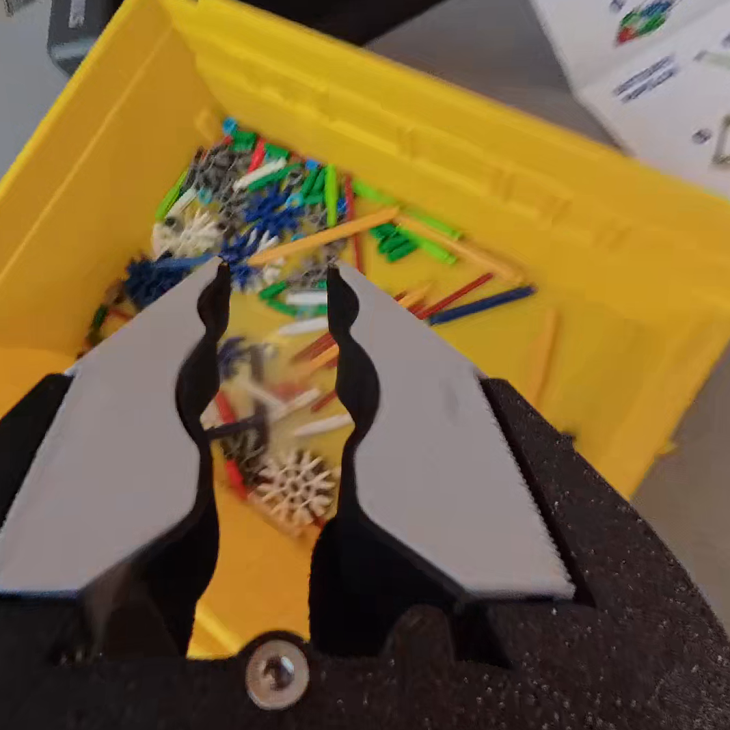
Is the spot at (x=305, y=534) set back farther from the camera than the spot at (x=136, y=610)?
Yes
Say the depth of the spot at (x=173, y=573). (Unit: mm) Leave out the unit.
69
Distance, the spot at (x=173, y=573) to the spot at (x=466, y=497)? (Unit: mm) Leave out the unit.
40
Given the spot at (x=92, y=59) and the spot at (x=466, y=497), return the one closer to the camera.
spot at (x=466, y=497)
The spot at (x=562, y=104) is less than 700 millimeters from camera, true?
Yes
